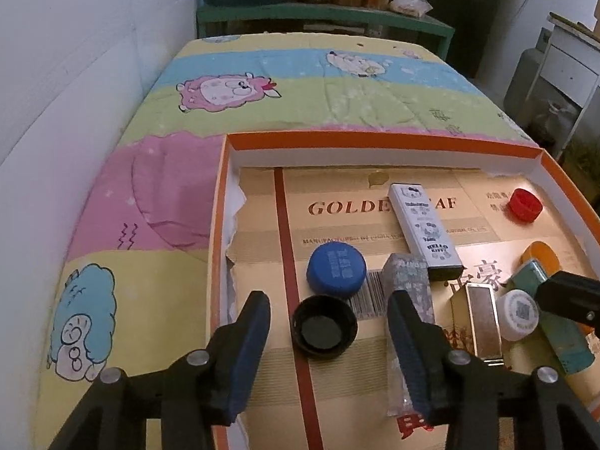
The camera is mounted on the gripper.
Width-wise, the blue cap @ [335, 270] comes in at 2.9 cm.
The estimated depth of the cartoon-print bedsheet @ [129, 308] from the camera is 13.6 cm.
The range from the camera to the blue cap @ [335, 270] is 14.8 cm.
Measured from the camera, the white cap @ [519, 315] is 14.5 cm away.
